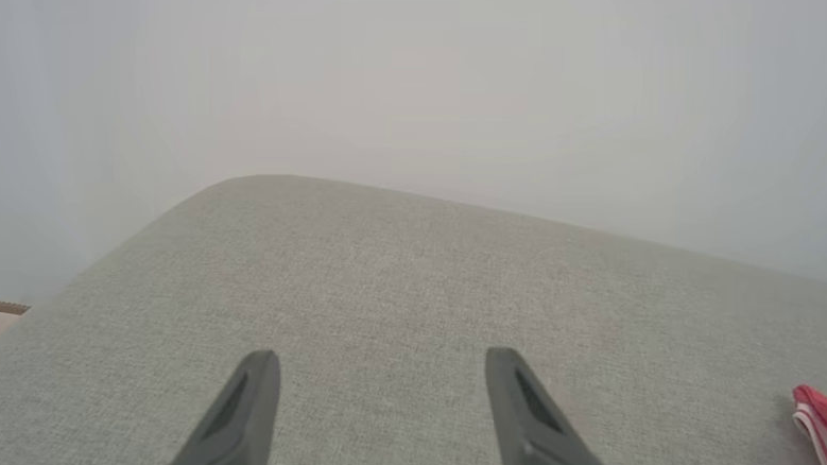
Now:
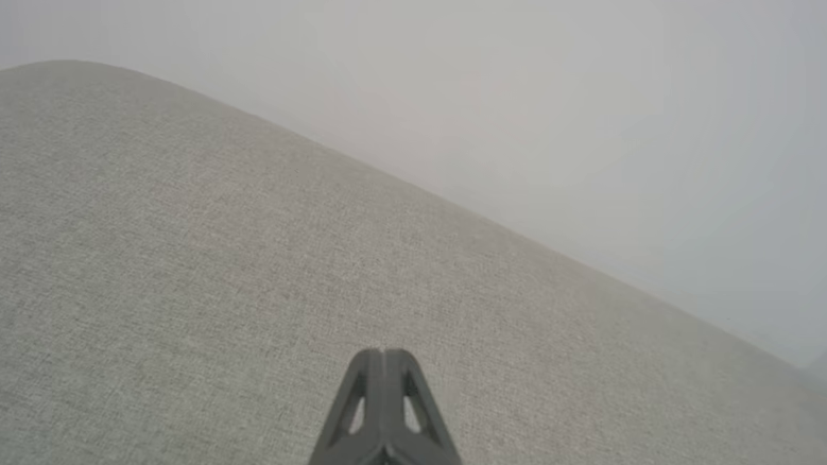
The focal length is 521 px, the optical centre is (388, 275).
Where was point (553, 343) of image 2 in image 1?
[732, 355]
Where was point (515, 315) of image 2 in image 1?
[684, 333]
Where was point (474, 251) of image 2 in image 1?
[625, 274]
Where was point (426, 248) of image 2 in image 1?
[576, 281]
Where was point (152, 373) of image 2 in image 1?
[362, 433]
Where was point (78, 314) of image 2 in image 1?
[295, 391]
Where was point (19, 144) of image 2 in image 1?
[218, 258]
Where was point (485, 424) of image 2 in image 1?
[676, 447]
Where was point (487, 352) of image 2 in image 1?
[663, 375]
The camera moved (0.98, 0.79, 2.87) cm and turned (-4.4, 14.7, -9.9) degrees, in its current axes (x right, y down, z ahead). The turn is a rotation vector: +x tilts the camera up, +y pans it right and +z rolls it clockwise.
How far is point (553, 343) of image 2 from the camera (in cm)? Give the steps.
Match in image 1: (732, 355)
Lens distortion: small
Corrected for the turn = (732, 355) rotated by (4.4, -14.7, 9.9) degrees = (550, 347)
Parallax in y = 347 − 343 = 4 px, too small to triangulate
Estimated depth ≈ 31.7 cm
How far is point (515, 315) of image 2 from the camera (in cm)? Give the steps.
Match in image 1: (684, 333)
Lens distortion: small
Corrected for the turn = (684, 333) rotated by (4.4, -14.7, 9.9) degrees = (516, 323)
Parallax in y = 323 − 315 = 8 px, too small to triangulate
Estimated depth ≈ 32.7 cm
